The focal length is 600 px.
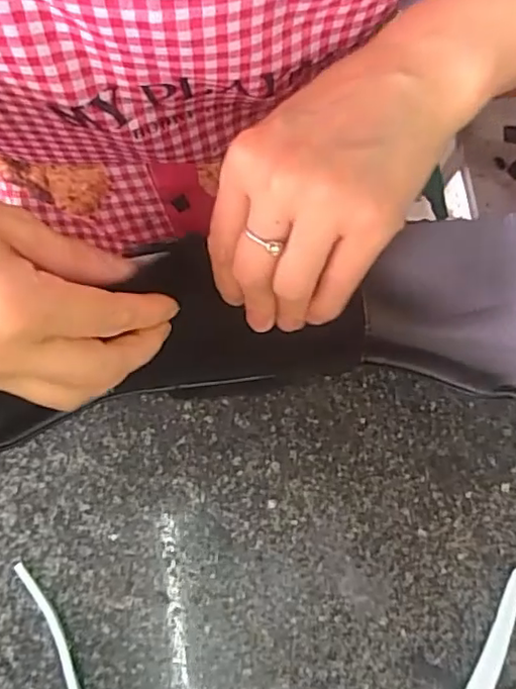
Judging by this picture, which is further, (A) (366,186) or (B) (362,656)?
(B) (362,656)

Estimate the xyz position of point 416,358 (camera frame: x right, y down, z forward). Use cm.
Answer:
(6.8, 0.6, 26.4)

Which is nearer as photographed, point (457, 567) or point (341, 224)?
point (341, 224)

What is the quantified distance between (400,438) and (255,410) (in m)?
0.070

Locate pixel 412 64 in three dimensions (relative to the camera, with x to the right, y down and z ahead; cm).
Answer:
(5.8, -10.6, 23.1)

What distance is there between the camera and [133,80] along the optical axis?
245 millimetres

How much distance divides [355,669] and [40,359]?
0.624ft

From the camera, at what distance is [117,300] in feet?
0.824

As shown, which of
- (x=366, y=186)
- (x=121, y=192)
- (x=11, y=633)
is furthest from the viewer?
(x=121, y=192)

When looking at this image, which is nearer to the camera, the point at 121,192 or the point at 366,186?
the point at 366,186

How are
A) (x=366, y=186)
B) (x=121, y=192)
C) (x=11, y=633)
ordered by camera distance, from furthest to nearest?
(x=121, y=192)
(x=11, y=633)
(x=366, y=186)

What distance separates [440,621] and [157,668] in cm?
12.7

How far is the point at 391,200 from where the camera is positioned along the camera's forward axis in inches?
8.82

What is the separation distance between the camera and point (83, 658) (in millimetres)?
263

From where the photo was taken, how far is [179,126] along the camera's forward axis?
288 millimetres

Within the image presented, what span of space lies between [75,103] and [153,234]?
128 mm

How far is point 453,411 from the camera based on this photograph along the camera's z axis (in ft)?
0.968

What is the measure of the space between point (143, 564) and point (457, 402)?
0.546 ft

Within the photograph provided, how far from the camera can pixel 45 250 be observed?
246 mm

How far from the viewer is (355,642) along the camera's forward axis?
10.65 inches

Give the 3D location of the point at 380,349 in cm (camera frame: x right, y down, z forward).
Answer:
(5.4, 0.2, 27.3)

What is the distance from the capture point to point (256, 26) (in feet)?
0.732

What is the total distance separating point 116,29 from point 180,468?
0.185 m
